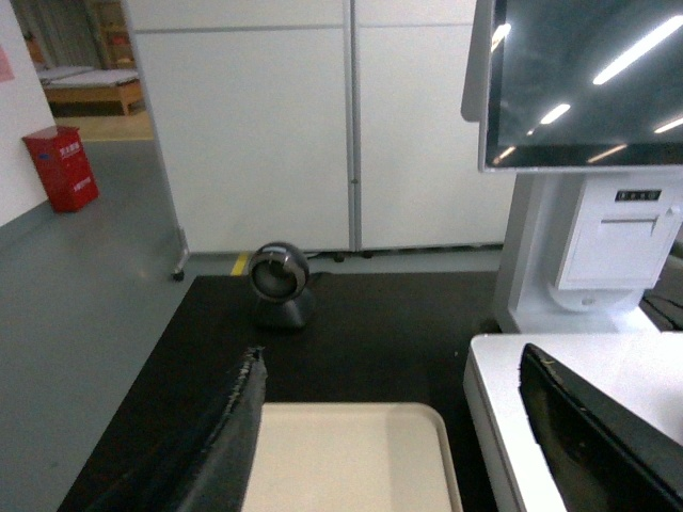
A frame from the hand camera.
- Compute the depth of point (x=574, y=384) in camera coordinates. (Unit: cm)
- 8.2 centimeters.
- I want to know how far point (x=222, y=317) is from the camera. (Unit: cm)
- 70.3 centimeters.
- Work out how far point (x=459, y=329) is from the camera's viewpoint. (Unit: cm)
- 66.0 centimeters.
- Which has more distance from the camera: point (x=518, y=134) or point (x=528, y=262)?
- Point (x=528, y=262).
